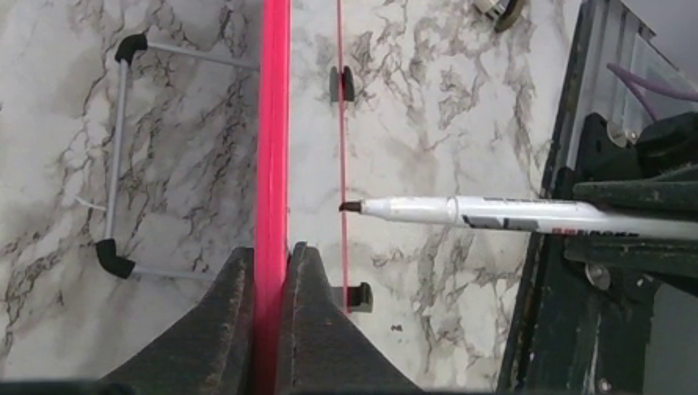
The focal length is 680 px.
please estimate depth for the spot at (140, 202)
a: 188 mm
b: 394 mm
b
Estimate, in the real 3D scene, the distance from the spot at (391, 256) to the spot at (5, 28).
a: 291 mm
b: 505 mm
a
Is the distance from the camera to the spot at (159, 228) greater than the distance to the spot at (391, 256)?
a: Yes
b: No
b
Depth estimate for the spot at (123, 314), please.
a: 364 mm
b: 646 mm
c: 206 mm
a
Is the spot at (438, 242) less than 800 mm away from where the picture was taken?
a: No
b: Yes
b
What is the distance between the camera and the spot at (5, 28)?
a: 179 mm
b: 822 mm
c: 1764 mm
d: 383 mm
d
